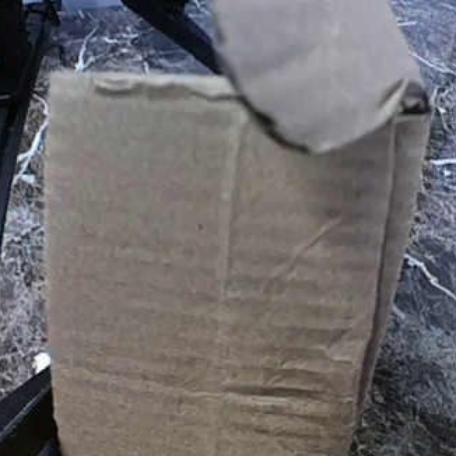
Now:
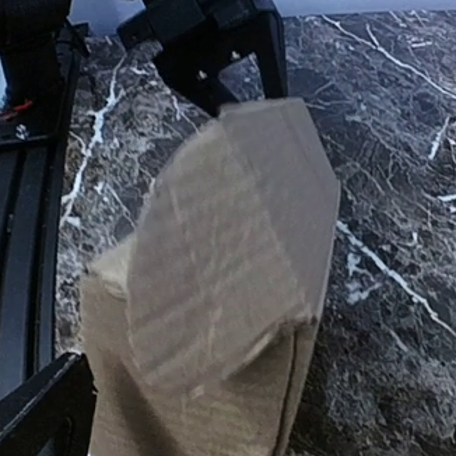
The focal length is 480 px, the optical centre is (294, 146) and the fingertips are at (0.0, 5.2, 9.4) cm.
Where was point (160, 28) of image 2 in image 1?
out of view
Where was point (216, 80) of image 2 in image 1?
[181, 10]
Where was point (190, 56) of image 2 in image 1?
out of view
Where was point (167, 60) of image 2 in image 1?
out of view
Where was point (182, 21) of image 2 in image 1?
out of view
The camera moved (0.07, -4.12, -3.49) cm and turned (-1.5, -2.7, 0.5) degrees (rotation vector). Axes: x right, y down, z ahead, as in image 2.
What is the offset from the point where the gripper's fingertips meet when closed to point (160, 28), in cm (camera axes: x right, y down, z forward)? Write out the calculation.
Same point in image 1: out of view, so can't triangulate
Depth: about 21.4 cm
Right of the camera: about -6.3 cm
Down from the camera: about -5.5 cm
From the fingertips = (right, down, depth) - fingertips = (-6.3, -5.5, 21.4) - (0.0, 5.2, 9.4) = (-6.3, -10.7, 12.0) cm
Between the fingers? no
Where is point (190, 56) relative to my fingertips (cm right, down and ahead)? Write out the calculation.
Same point in image 1: out of view, so can't triangulate
Depth: about 24.0 cm
Right of the camera = (x - centre x) * depth / focal length = (190 - 294) * 24.0 / 480 = -5.2 cm
Down from the camera = (y - centre y) * depth / focal length = (56 - 146) * 24.0 / 480 = -4.5 cm
From the fingertips = (right, down, depth) - fingertips = (-5.2, -4.5, 24.0) - (0.0, 5.2, 9.4) = (-5.2, -9.7, 14.6) cm
Between the fingers? no
